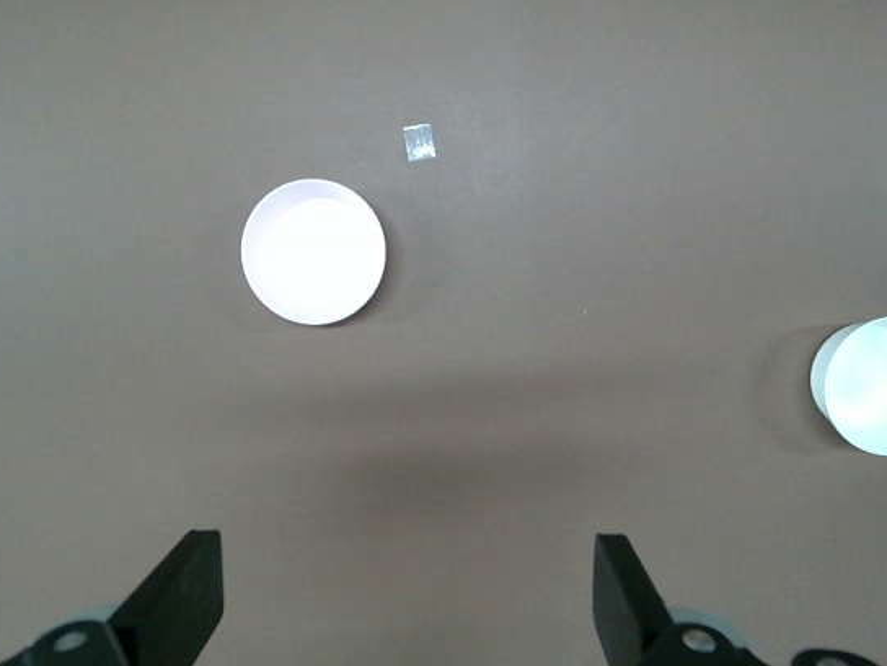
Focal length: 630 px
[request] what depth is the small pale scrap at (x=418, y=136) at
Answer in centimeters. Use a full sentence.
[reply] The picture puts the small pale scrap at (x=418, y=136) at a depth of 55.2cm.
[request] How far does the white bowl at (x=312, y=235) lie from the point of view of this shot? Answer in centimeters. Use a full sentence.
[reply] In this image, the depth of the white bowl at (x=312, y=235) is roughly 55.7cm.
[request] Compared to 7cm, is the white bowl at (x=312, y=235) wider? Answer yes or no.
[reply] yes
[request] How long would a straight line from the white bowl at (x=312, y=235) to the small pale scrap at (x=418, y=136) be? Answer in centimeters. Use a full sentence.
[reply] Taking depth into account, the white bowl at (x=312, y=235) and the small pale scrap at (x=418, y=136) are 12.7cm apart.
